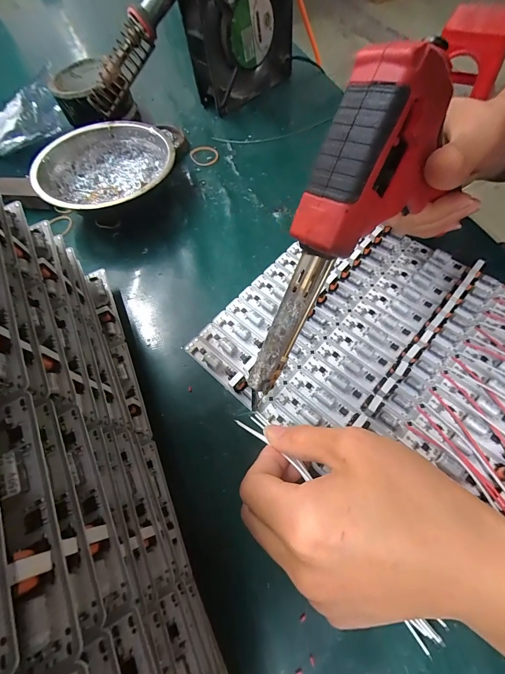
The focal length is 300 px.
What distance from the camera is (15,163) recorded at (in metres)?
0.36

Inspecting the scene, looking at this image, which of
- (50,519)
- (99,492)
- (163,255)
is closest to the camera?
(50,519)

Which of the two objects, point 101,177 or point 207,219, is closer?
point 207,219

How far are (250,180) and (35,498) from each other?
1.005 feet

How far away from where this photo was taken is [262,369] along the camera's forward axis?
0.17 meters

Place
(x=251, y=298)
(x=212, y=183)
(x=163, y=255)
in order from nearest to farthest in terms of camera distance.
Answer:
(x=251, y=298) < (x=163, y=255) < (x=212, y=183)

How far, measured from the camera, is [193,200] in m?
0.31

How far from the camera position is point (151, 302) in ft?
0.83

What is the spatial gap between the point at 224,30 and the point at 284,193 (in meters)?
0.18

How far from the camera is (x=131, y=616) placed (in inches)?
3.79

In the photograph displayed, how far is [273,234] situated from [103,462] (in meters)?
0.22

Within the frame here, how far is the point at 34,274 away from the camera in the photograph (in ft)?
0.54

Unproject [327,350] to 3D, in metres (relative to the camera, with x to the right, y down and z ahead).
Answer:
(0.054, 0.010, 0.217)

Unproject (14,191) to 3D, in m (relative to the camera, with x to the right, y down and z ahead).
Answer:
(-0.252, -0.154, 0.320)

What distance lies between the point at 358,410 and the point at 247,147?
11.76 inches

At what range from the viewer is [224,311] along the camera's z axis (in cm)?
24.0

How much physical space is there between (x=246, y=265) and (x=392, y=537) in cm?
20.8

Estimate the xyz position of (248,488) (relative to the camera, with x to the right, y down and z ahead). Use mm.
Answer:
(-2, 73, 146)

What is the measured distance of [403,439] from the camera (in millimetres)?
187

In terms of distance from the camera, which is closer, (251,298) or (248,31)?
(251,298)

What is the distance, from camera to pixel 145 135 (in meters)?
0.31

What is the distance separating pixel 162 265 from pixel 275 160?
0.17 meters

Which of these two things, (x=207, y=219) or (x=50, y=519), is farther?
(x=207, y=219)
